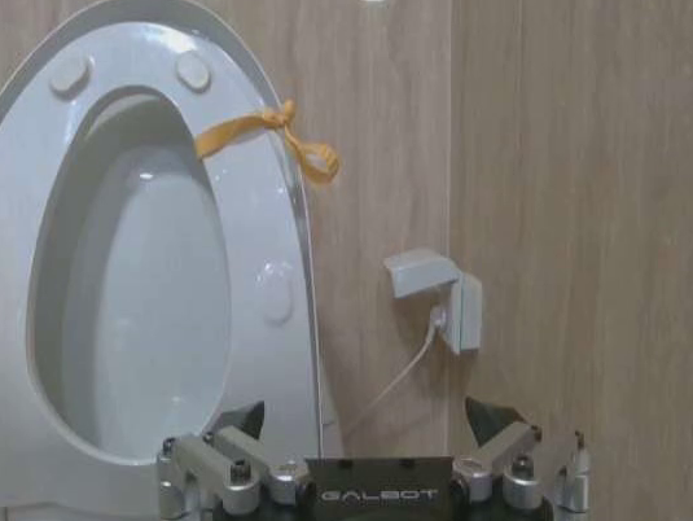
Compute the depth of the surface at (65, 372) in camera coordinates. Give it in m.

It's 0.437m away.

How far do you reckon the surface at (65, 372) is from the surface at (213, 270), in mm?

Estimated: 172mm.

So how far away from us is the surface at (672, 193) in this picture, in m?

0.377m.

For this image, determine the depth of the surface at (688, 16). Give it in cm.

It's roughly 36.3cm from the lens.

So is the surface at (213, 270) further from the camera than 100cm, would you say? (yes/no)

no

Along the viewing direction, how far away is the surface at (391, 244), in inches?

Roughly 31.4in.

